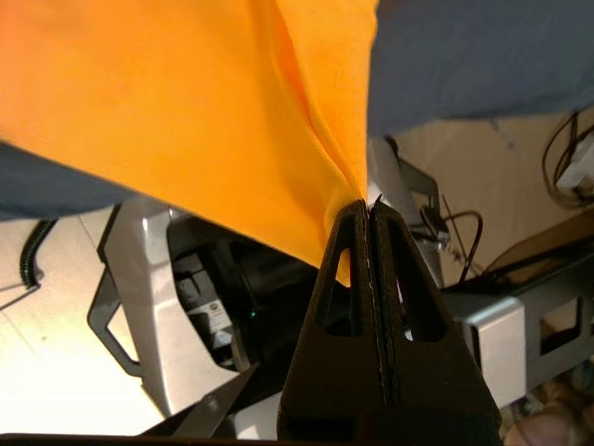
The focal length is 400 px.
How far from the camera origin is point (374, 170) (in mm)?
612

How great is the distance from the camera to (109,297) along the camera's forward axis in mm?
594

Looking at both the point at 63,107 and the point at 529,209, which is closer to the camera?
the point at 63,107

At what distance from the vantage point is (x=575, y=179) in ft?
3.19

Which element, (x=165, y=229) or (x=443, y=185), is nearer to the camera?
(x=165, y=229)

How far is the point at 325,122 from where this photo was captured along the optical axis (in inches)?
5.17

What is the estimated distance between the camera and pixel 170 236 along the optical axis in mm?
563

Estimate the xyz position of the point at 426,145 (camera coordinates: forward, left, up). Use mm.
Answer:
(872, -288, 170)

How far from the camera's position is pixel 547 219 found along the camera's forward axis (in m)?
1.05

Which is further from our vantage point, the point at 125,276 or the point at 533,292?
the point at 125,276

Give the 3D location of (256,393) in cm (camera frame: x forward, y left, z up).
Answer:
(32.3, 3.1, -13.6)

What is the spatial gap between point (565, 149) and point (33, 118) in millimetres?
1115

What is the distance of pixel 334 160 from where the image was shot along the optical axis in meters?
0.13

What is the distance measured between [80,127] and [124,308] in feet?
1.59

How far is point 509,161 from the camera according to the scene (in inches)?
36.92

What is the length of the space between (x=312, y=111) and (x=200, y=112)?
0.05m

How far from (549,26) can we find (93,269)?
80.0 centimetres
